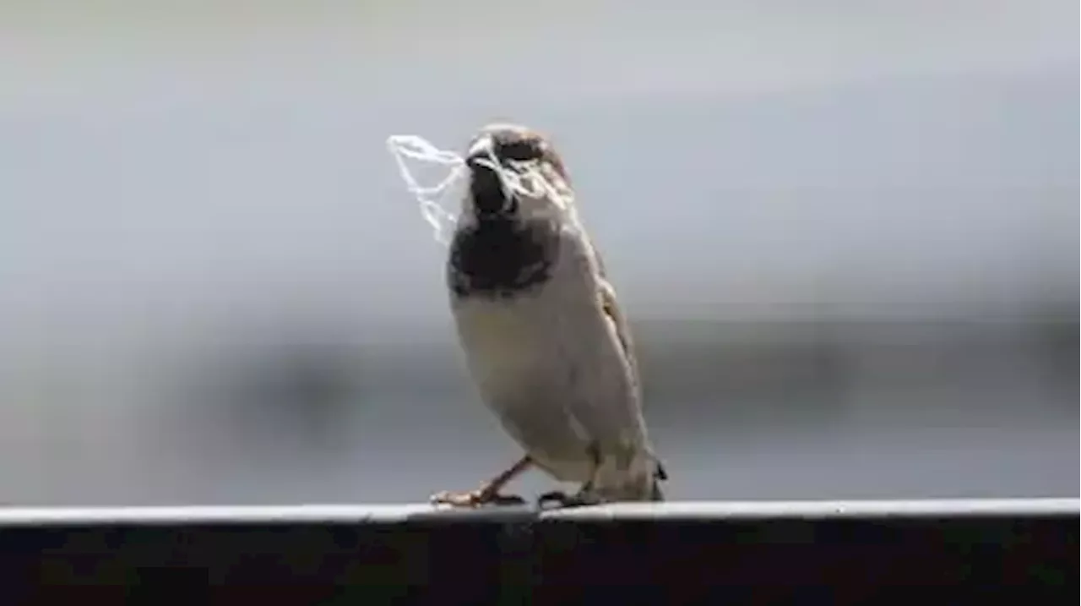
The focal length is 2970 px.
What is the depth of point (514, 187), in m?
0.85
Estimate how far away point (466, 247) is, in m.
0.86
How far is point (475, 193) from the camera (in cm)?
84.6
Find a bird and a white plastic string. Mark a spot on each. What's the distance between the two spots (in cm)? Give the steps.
Bird: pixel (544, 330), depth ≈ 86.0 cm
White plastic string: pixel (456, 176), depth ≈ 82.5 cm
Difference across the image ≈ 5.0 cm
Depth difference = 86.0 − 82.5 = 3.5 cm
Straight-line distance = √(difference across the image² + depth difference²) = √(5.0² + 3.5²) = 6.1 cm
